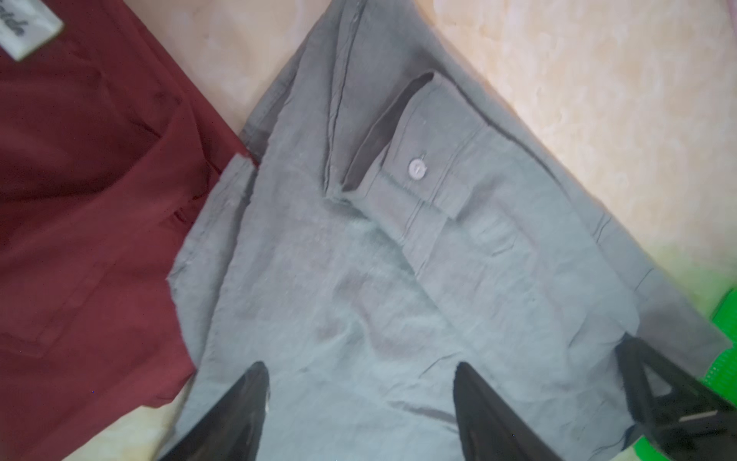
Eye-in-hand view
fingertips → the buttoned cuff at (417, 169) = 12cm
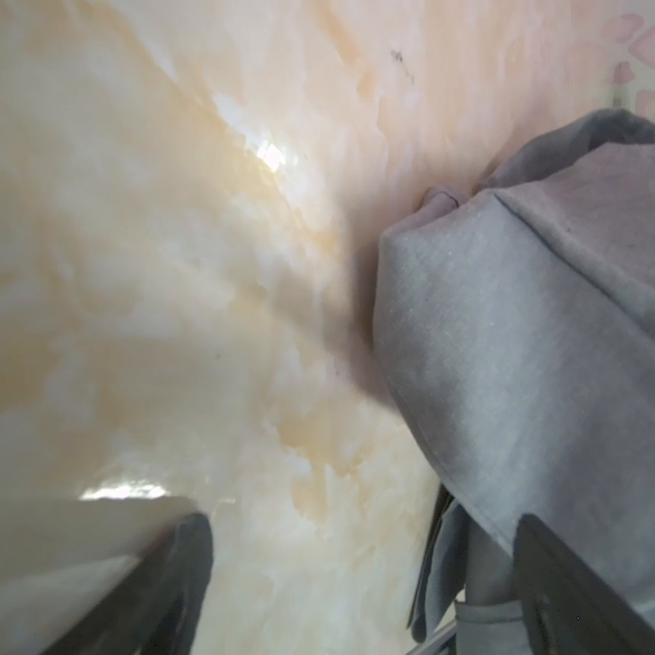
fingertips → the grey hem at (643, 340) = 11cm
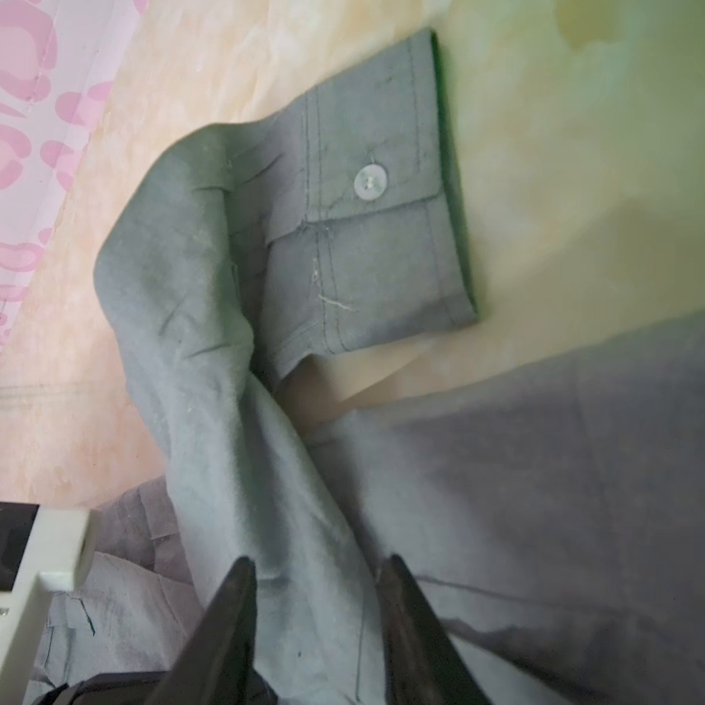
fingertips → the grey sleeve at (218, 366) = 7cm
